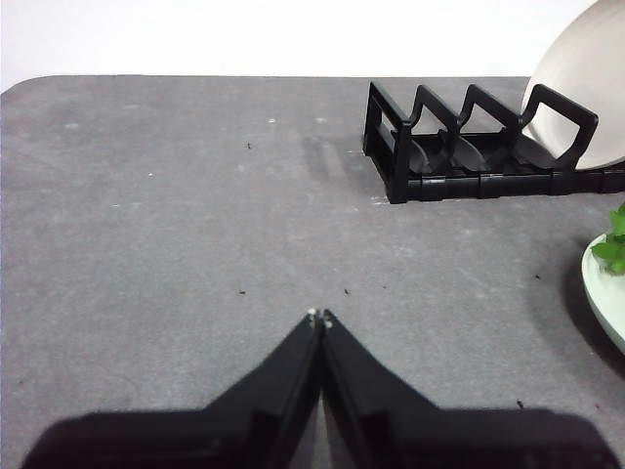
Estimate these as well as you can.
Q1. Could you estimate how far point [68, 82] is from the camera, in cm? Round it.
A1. 65 cm.

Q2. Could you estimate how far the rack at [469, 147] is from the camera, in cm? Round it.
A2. 46 cm.

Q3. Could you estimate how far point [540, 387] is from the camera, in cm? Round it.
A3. 25 cm.

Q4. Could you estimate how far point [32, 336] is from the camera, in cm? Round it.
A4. 27 cm.

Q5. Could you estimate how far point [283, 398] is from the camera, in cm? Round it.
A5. 8 cm.

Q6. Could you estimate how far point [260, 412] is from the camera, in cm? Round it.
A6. 6 cm.

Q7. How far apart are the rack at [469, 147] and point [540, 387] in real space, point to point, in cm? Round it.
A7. 27 cm.

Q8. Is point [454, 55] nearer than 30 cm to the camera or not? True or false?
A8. False.

